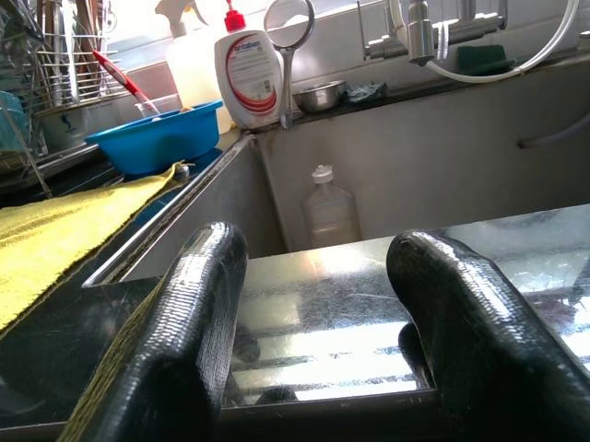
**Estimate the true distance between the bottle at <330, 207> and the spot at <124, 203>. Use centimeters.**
around 28.6 cm

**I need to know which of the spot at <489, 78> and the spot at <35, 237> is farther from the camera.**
the spot at <489, 78>

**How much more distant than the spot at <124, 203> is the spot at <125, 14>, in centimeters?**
around 25.3 cm

